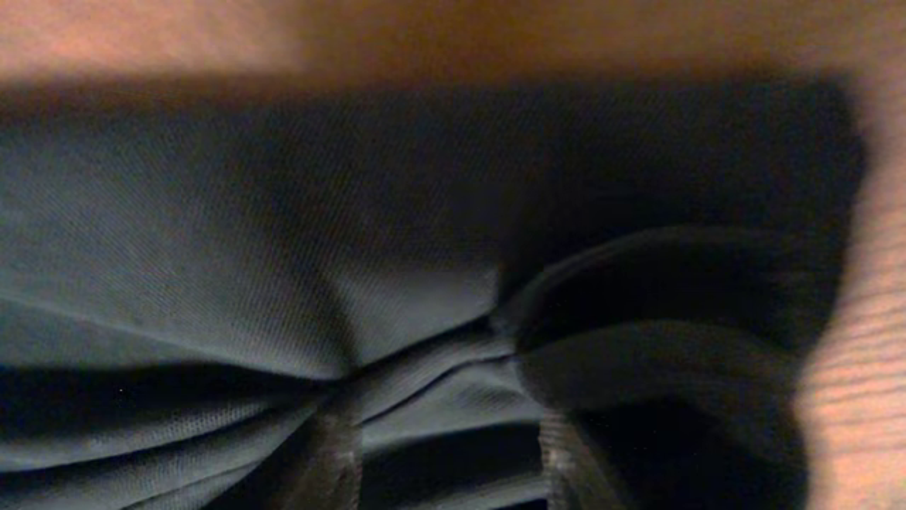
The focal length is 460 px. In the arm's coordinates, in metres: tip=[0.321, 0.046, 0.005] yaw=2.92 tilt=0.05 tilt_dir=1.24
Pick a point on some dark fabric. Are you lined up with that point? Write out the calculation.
Dark fabric: at (450, 262)
Spot straight below the gripper: (449, 354)
Gap right in the picture: about 0.000 m
Gap up in the picture: about 0.027 m
Picture right, in the arm's axes = (cos(yaw), sin(yaw)) = (cos(2.92), sin(2.92)) = (-0.976, 0.220)
Picture up, in the arm's axes = (-sin(yaw), cos(yaw)) = (-0.220, -0.976)
Move = gap right * picture right + gap up * picture up = 0.000 * (-0.976, 0.220) + 0.027 * (-0.220, -0.976) = (-0.006, -0.026) m
New position = tip + move = (0.321, 0.046) + (-0.006, -0.026) = (0.315, 0.020) m
Distance to move = sqrt((-0.006)^2 + (-0.026)^2) = 0.027 m
Lined up (within 0.02 m)? 0.027 >= 0.02, so no
